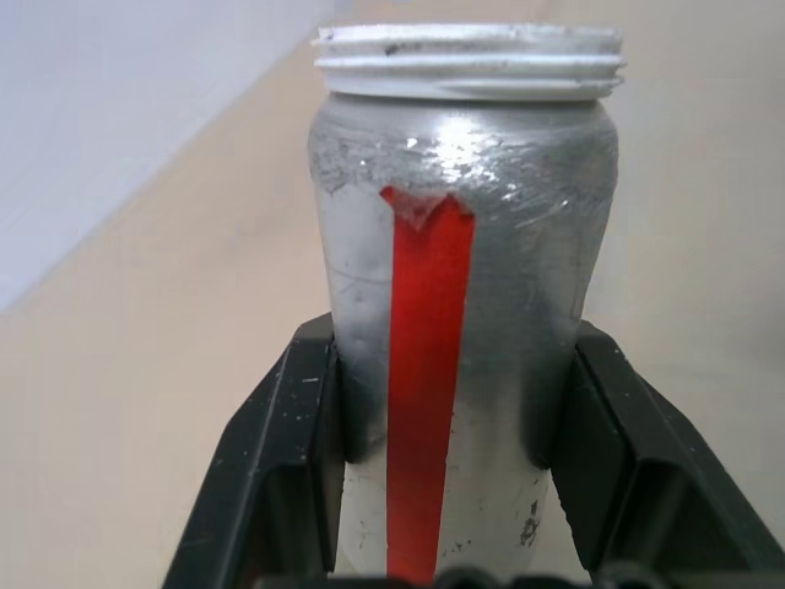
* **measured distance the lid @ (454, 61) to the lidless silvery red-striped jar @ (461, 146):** 0.009 metres
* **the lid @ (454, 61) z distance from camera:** 0.055 metres
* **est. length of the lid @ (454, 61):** 0.038 metres
